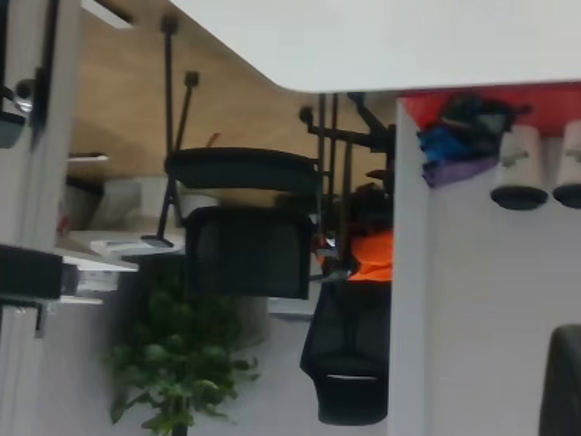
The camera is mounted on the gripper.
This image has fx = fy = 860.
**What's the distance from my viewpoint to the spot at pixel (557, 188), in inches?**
Maybe 53.3in.

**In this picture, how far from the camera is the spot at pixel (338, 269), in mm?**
About 3101mm.

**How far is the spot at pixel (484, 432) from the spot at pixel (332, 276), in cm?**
It comes to 166.0cm.

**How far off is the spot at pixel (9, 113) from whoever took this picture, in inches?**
The depth is 55.0in.

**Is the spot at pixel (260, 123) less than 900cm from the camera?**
Yep

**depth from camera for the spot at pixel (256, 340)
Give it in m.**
It's 4.807m away.

